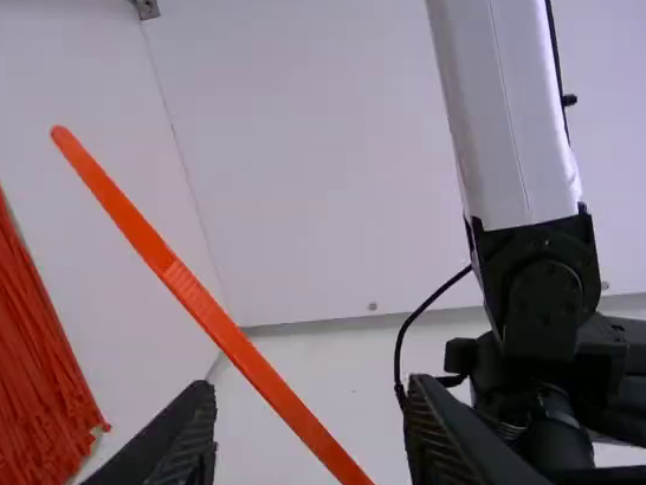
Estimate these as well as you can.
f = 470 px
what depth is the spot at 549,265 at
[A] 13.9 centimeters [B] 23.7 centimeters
B

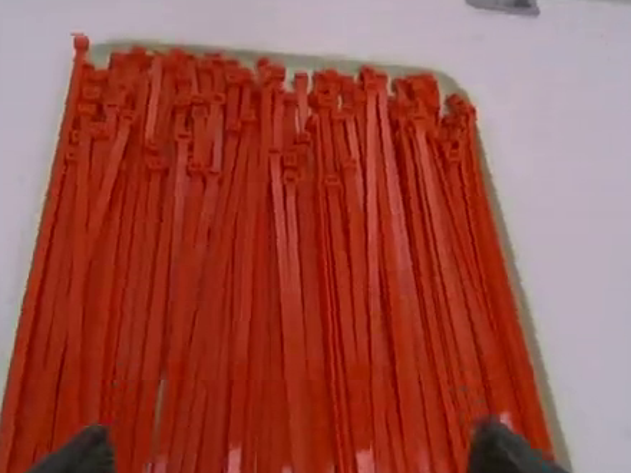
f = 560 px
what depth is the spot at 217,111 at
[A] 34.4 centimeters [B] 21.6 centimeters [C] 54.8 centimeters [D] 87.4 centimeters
A

